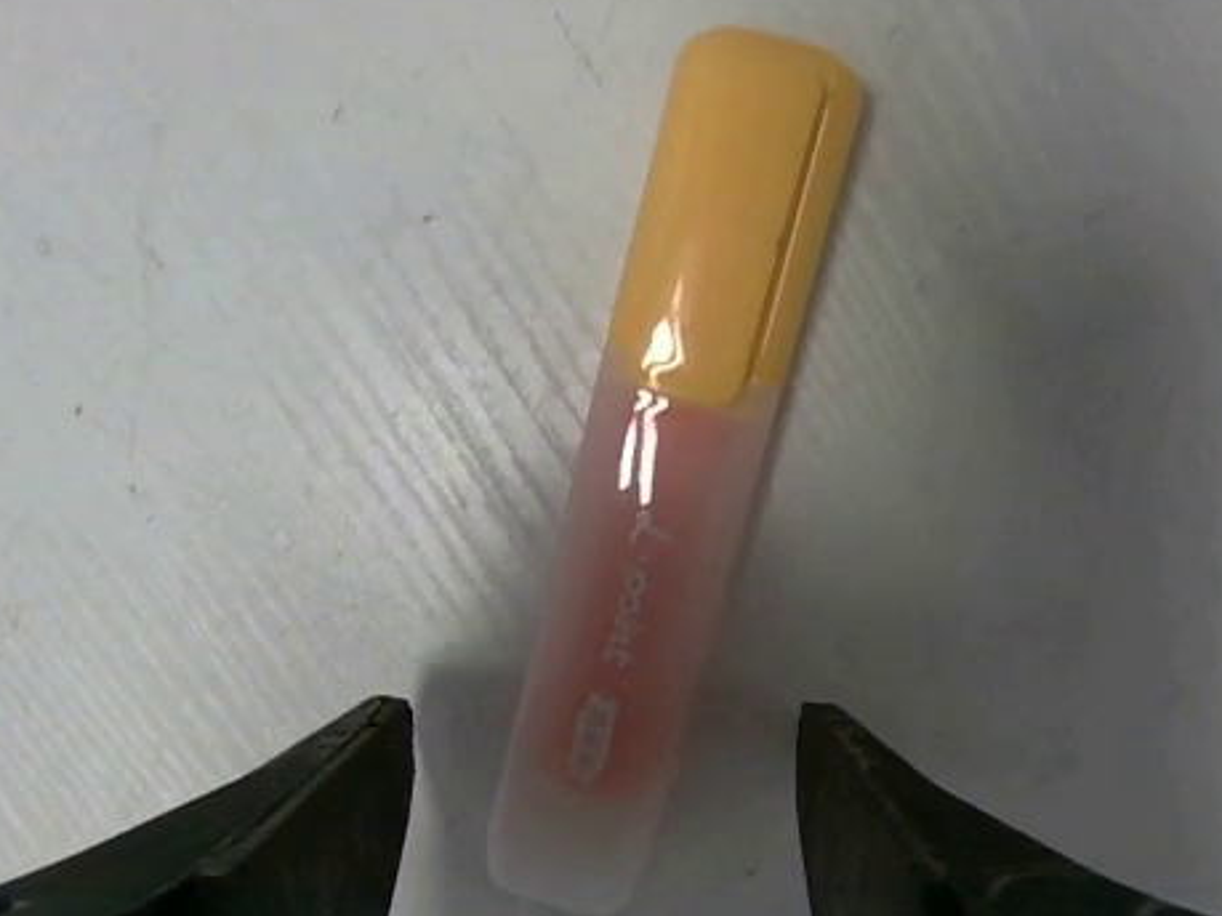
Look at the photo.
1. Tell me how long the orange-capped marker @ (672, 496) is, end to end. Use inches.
Around 5 in.
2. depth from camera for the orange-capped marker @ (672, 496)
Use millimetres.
Around 138 mm.
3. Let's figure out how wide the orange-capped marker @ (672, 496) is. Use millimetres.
Around 24 mm.
